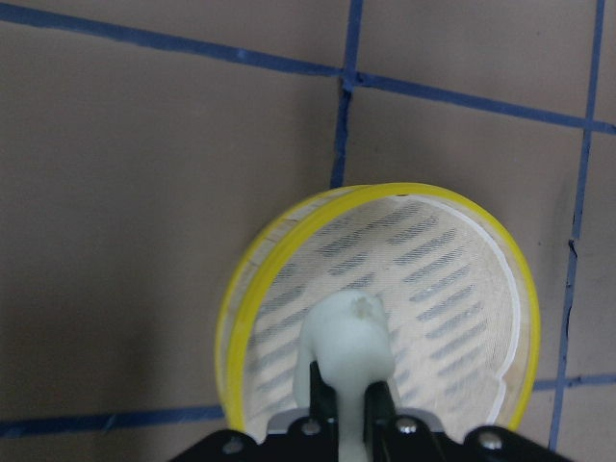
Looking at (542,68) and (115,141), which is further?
(542,68)

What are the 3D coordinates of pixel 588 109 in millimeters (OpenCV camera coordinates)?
(254, -113, 406)

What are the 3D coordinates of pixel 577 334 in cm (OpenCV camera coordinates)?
(25.1, 9.6, 41.8)

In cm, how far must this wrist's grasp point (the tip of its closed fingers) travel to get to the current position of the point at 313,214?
12.3

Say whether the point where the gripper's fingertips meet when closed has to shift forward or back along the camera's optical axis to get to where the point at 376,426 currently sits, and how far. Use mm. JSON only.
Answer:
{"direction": "back", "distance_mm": 40}

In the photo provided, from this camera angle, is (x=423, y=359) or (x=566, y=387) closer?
(x=423, y=359)

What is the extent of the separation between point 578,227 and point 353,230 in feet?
0.802

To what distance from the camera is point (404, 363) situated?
1.065 feet

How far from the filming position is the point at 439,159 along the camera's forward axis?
1.164 ft

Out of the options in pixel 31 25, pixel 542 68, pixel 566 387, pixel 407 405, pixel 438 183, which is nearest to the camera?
pixel 31 25

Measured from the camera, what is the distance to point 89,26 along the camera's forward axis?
0.267 m

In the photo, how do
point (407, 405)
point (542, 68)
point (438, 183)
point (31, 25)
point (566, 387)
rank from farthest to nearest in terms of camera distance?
point (566, 387) > point (542, 68) > point (438, 183) > point (407, 405) > point (31, 25)

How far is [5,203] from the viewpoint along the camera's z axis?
0.845 feet

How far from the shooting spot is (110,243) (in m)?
0.278

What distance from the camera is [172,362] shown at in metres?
0.294

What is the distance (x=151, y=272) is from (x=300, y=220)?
0.343ft

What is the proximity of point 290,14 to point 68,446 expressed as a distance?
12.39 inches

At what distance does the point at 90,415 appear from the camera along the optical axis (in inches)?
10.97

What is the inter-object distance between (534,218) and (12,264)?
395 millimetres

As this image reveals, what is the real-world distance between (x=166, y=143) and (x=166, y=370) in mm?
147

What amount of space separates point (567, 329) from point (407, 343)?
0.621ft

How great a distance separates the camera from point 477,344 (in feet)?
1.110

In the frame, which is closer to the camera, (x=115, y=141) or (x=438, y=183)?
(x=115, y=141)

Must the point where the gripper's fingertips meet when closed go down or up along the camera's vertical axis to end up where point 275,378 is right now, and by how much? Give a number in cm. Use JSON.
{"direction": "down", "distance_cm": 3.9}

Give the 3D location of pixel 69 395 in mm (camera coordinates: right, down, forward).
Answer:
(-148, 100, 274)

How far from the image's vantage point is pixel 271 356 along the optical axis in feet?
0.966

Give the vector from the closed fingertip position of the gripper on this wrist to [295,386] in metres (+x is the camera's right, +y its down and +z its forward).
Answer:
(-0.019, 0.003, 0.014)
